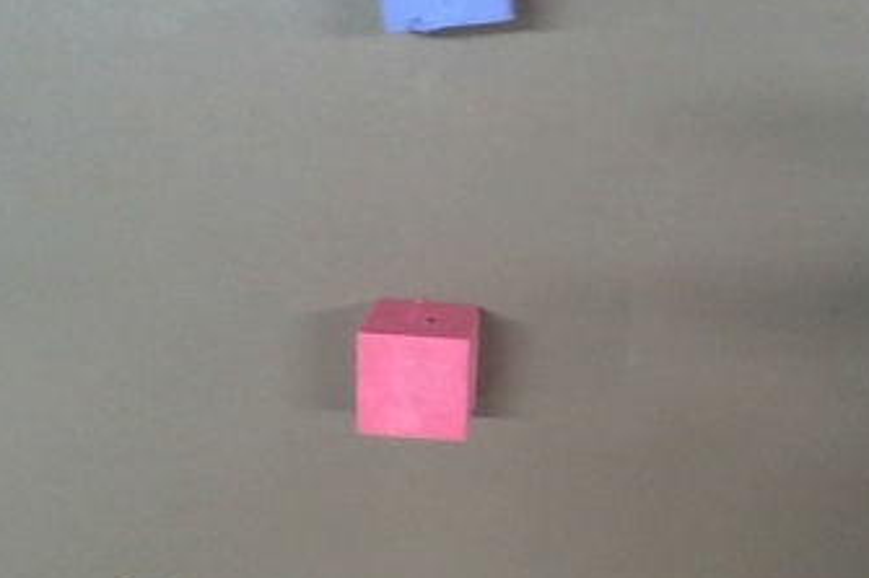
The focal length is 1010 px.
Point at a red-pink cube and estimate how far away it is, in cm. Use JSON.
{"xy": [416, 346], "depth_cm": 53.6}
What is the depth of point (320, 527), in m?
0.633
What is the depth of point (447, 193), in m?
0.573
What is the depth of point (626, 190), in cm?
56.9
